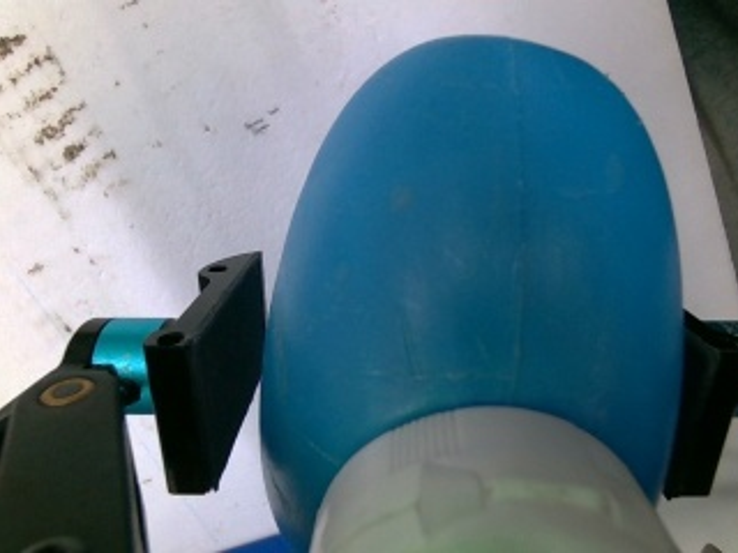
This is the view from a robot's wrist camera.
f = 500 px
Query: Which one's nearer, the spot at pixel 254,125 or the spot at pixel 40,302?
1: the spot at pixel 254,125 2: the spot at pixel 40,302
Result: 1: the spot at pixel 254,125
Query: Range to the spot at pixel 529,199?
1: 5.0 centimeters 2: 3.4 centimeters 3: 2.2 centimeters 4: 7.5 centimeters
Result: 4: 7.5 centimeters
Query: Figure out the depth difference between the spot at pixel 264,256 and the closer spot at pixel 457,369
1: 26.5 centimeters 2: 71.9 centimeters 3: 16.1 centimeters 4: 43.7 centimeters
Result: 3: 16.1 centimeters
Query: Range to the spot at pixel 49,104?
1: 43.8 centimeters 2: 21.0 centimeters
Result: 2: 21.0 centimeters
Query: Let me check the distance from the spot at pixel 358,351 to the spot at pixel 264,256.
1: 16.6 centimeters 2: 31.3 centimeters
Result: 1: 16.6 centimeters
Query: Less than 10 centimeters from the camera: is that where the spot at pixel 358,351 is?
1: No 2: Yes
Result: 2: Yes
